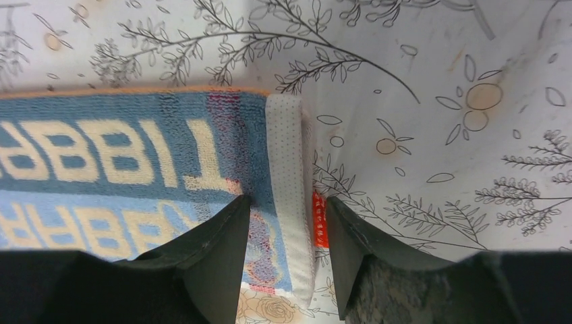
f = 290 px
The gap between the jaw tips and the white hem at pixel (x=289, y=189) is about 10 mm.
